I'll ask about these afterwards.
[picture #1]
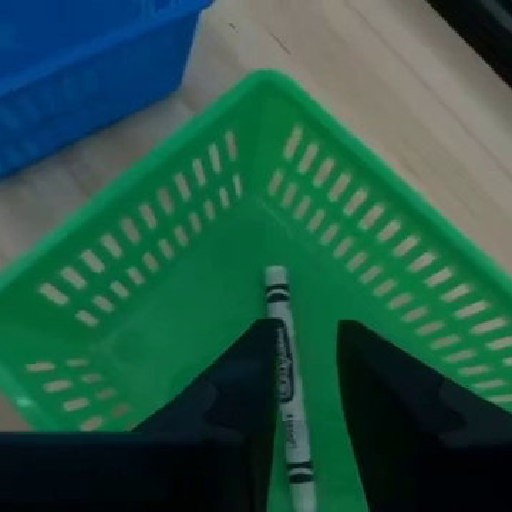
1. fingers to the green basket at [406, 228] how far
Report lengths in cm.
5.3 cm.
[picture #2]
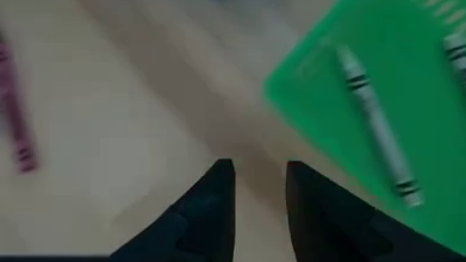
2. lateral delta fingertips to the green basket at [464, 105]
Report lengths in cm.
11.7 cm right.
